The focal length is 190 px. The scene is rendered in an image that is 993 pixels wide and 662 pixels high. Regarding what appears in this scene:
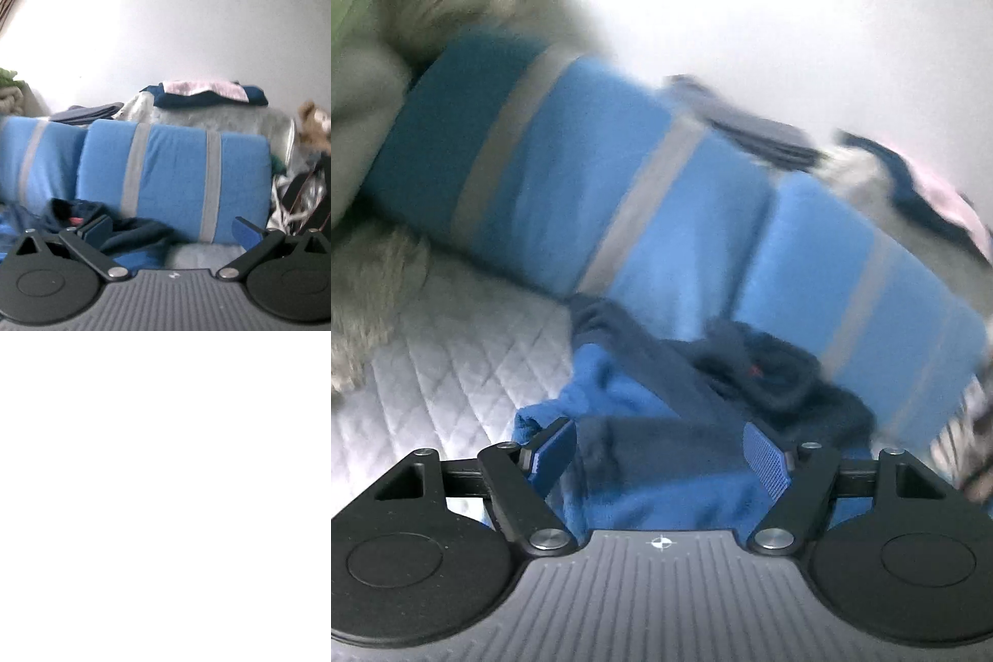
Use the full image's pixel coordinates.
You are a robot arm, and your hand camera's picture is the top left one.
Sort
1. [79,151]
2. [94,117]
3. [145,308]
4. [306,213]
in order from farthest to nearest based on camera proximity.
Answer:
[94,117]
[79,151]
[306,213]
[145,308]

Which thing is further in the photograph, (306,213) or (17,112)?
(17,112)

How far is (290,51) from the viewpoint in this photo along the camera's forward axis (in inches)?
27.56

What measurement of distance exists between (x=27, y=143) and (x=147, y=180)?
0.438 metres

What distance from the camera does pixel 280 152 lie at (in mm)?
607

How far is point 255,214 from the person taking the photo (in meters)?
0.477

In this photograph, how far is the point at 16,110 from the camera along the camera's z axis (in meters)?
0.796

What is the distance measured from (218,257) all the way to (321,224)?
0.279 meters

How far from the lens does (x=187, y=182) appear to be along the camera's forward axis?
49.4 centimetres

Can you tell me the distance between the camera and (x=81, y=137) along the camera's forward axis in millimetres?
578

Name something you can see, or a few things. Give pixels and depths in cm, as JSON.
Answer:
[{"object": "teddy", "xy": [316, 127], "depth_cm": 60.6}, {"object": "black bag", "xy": [329, 195], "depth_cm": 36.1}]

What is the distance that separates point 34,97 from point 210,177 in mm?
1048

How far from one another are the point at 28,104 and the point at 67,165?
2.339 feet

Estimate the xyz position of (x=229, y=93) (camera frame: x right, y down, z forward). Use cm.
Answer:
(20.9, -24.1, 57.5)

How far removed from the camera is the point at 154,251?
15.12 inches

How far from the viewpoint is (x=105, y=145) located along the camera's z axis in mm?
532

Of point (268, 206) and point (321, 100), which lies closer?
point (268, 206)

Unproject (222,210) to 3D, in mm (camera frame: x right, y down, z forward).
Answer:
(152, 120, 480)
